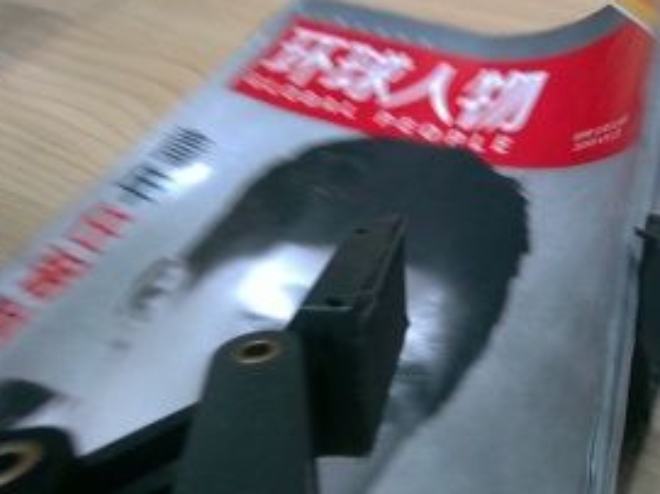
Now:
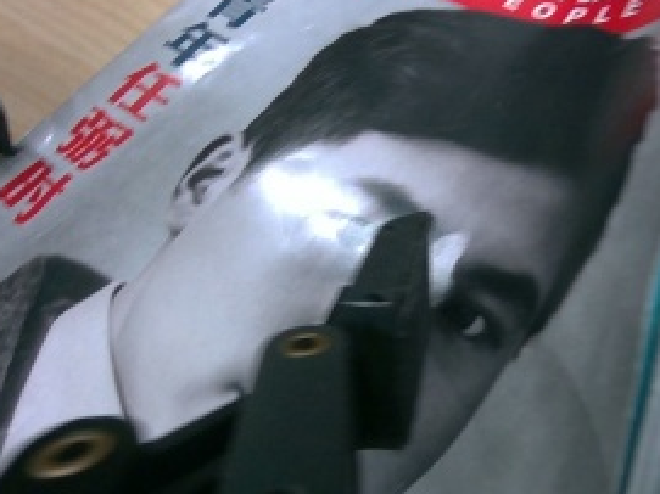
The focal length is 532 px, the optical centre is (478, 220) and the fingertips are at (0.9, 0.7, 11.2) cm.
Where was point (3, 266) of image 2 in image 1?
out of view
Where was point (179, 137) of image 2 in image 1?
[126, 264]
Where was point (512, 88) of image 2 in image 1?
[408, 202]
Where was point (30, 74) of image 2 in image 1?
out of view
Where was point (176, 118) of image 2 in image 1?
[125, 247]
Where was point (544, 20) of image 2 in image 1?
[433, 142]
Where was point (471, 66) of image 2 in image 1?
[373, 181]
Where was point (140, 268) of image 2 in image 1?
[88, 382]
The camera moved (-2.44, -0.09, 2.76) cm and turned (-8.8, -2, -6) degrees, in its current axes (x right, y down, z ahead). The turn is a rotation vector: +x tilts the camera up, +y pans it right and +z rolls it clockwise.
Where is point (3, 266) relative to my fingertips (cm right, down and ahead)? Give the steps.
In image 1: out of view, so can't triangulate
Depth by eye ≈ 13.0 cm
Right of the camera ≈ -11.8 cm
Down from the camera ≈ 1.1 cm
From the fingertips = (right, down, depth) − fingertips = (-11.8, 1.1, 13.0) − (0.9, 0.7, 11.2) = (-12.7, 0.4, 1.8) cm
Would closing now pinch that exact spot? no
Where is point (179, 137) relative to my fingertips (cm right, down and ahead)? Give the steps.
In image 1: (126, 264)
Lens distortion: small
With the camera's turn undone = (126, 264) rotated by (8.8, 2, 6) degrees = (152, 147)
Disparity in x = 152 − 179 = -27 px
Pixels from centre = 152 − 478 = -326 px
Depth = (focal length × move right − pixels from centre × move ahead) / disparity = (532 × (-2.44) − (-326) × 2.76) / (-27) = (-1298.08 − (-899.76)) / (-27) = -398.32 / (-27) = 14.8 cm
Right of the camera = (x − centre x) × depth / focal length = (179 − 478) × 14.8 / 532 = -8.3 cm
Down from the camera = (y − centre y) × depth / focal length = (137 − 220) × 14.8 / 532 = -2.3 cm
From the fingertips = (right, down, depth) − fingertips = (-8.3, -2.3, 14.8) − (0.9, 0.7, 11.2) = (-9.2, -3.0, 3.6) cm
Would closing now pinch that exact spot? no
